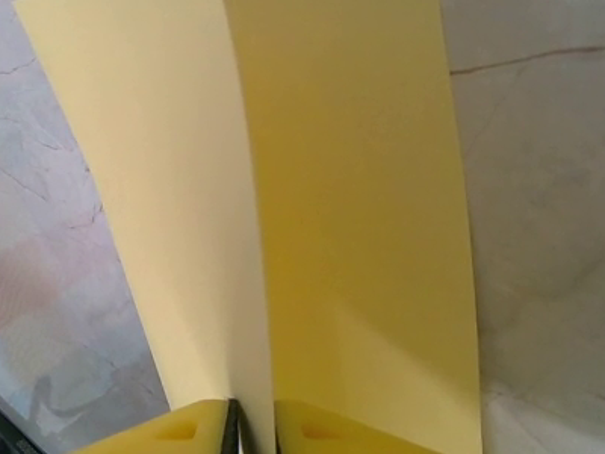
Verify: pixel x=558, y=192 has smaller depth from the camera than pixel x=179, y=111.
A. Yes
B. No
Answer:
A. Yes
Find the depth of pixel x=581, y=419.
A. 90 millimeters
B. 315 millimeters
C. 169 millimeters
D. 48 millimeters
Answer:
A. 90 millimeters
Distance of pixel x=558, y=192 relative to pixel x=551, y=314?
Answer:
19 millimeters
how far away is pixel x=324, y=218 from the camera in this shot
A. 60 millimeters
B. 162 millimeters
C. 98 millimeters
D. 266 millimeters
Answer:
C. 98 millimeters
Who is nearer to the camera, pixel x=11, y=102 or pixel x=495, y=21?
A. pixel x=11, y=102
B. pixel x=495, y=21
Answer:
B. pixel x=495, y=21
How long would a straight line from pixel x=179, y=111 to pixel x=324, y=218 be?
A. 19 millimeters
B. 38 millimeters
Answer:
B. 38 millimeters
